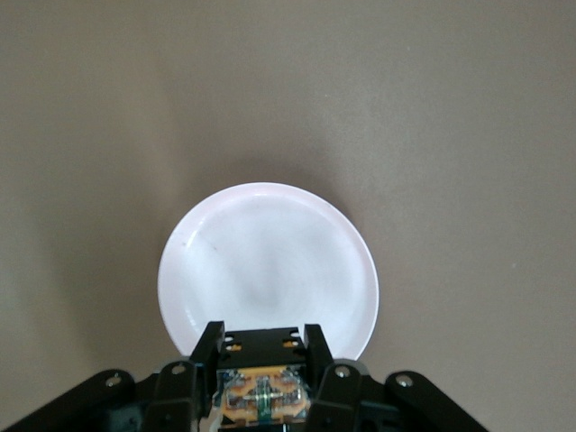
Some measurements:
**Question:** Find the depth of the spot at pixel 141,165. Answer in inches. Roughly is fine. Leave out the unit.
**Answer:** 12

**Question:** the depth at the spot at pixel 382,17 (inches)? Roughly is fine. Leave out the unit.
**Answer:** 11

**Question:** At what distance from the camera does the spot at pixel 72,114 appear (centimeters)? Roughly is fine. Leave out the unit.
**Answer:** 31

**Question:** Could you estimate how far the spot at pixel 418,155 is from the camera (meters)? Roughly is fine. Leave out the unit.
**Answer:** 0.28

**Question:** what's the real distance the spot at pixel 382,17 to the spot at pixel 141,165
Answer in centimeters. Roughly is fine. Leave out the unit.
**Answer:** 23

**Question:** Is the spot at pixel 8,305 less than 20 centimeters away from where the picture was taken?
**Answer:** no

